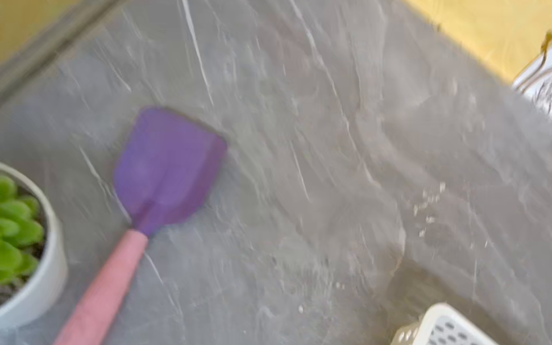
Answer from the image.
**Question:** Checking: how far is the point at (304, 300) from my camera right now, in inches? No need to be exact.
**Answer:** 14

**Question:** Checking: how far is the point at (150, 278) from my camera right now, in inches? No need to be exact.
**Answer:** 13

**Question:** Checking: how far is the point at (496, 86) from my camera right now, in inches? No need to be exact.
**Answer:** 21

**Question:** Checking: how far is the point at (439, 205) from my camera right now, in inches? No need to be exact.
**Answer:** 16

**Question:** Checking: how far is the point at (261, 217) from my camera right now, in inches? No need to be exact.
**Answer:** 15

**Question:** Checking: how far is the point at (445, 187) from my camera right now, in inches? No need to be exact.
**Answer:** 17

